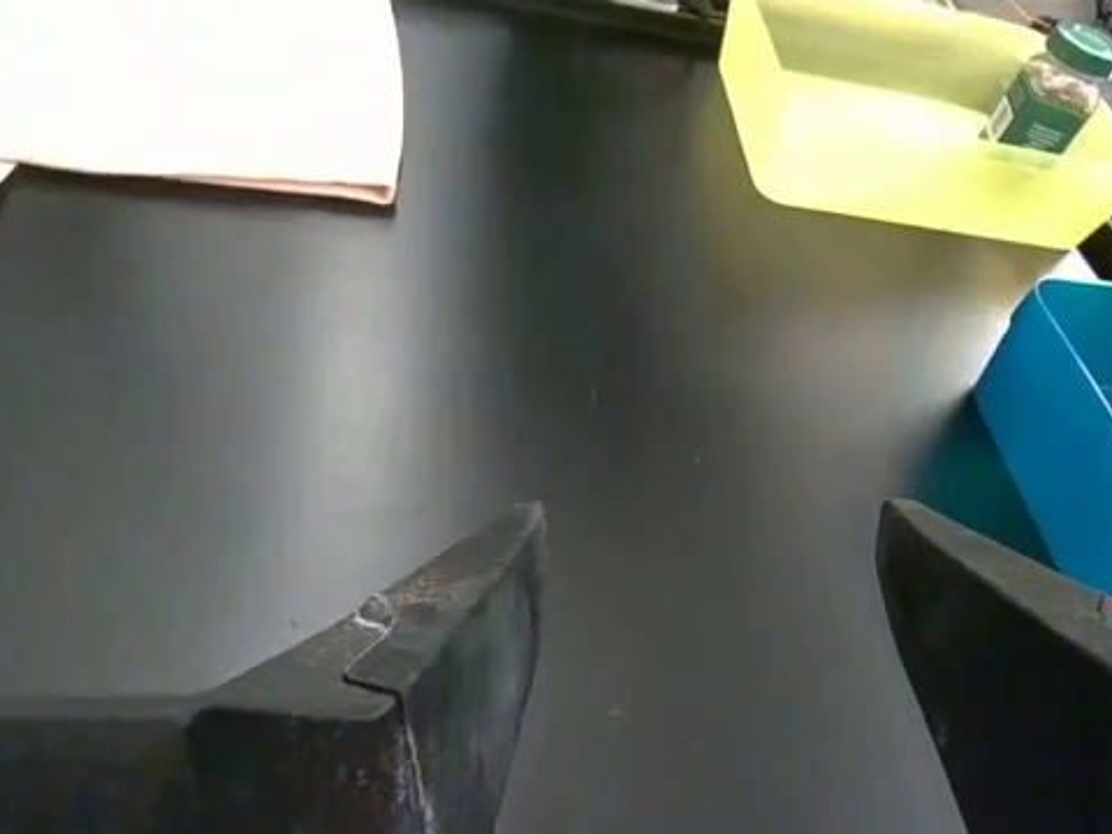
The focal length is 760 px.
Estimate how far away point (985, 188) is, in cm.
45.4
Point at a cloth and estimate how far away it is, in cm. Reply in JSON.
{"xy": [207, 91], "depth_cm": 36.3}
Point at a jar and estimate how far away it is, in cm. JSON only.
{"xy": [1050, 100], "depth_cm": 46.4}
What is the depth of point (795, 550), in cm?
30.2
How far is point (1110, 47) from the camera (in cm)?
45.3
